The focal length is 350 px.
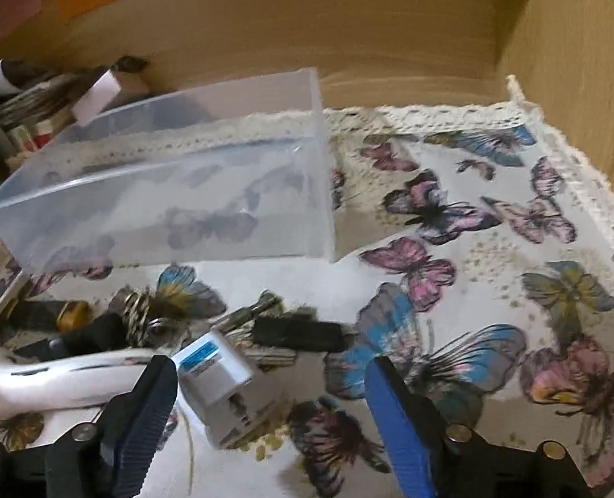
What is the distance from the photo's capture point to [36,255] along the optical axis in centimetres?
20.9

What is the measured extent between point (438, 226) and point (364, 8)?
274 millimetres

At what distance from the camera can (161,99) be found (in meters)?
0.283

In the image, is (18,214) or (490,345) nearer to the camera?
(490,345)

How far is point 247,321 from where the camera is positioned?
177mm

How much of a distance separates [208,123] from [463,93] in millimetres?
304

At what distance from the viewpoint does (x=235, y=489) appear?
11.1 cm

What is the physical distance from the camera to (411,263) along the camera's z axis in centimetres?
19.6

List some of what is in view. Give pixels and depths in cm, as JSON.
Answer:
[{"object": "small white cube charger", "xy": [219, 384], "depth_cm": 11.2}]

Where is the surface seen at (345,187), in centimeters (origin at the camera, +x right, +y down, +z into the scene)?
(2.9, -4.7, 26.2)

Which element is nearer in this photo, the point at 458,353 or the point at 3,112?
the point at 458,353

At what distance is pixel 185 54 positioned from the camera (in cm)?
36.0

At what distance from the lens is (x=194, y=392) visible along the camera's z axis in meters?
0.110

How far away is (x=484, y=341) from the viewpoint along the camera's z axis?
149 mm

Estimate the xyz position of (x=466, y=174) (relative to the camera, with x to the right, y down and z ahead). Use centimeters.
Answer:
(12.9, -6.1, 25.8)

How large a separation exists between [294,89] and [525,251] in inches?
9.05

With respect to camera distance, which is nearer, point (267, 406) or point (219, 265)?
point (267, 406)

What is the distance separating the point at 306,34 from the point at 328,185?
0.905 ft
